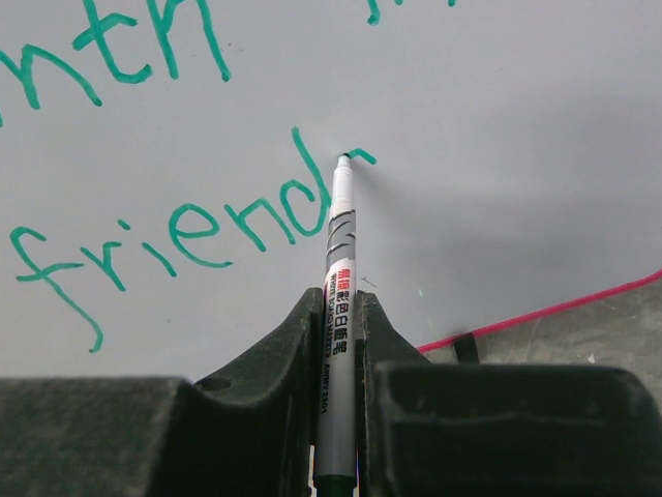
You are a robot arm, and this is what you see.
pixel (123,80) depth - 6.3 inches
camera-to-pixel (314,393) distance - 4.3 inches
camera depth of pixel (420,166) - 7.6 inches
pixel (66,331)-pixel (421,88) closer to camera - Pixel (421,88)
